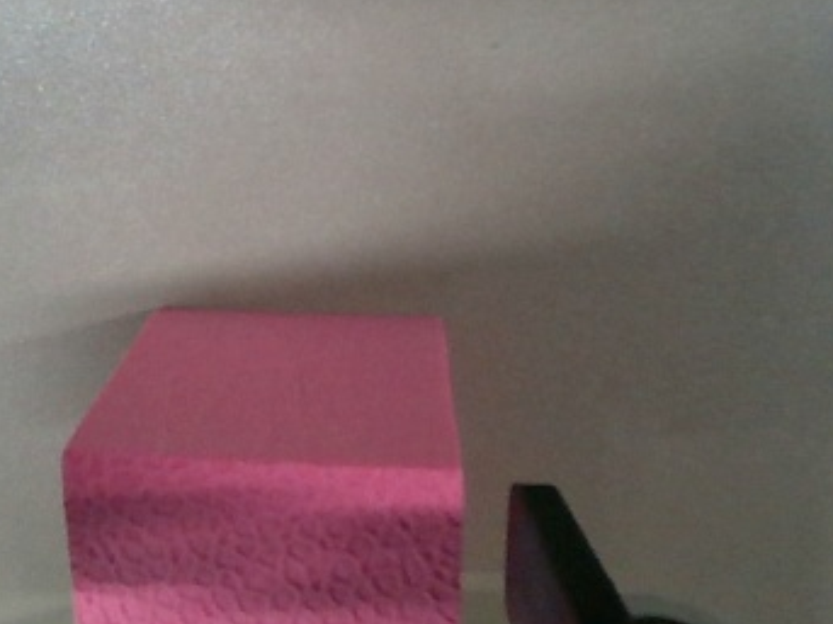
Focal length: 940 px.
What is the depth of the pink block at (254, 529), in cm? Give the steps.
True size ≈ 5.9 cm
Edge pixels: (69, 529), (460, 529)
Size in pixels = 460 - 69 = 391 px
Distance = focal length × true size / size in pixels = 940 × 5.9 / 391 = 14.2 cm
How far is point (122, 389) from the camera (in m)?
0.16
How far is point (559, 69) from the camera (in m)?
0.17
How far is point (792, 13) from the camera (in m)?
0.17
